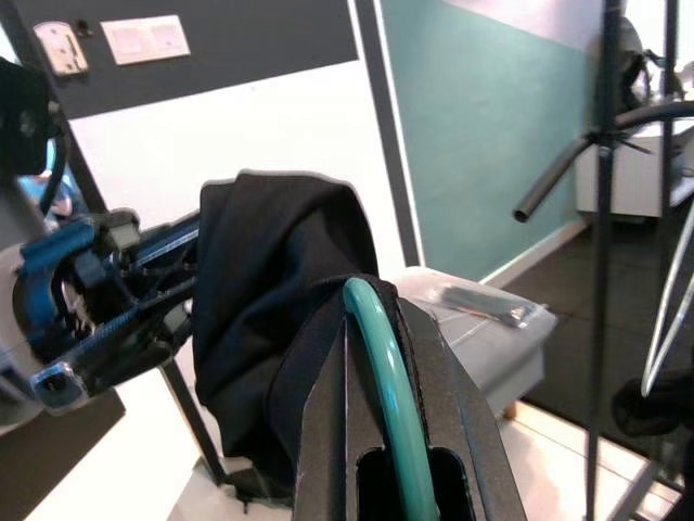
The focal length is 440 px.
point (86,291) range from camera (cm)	15.7
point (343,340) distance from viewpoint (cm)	8.2
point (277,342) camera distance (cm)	13.6
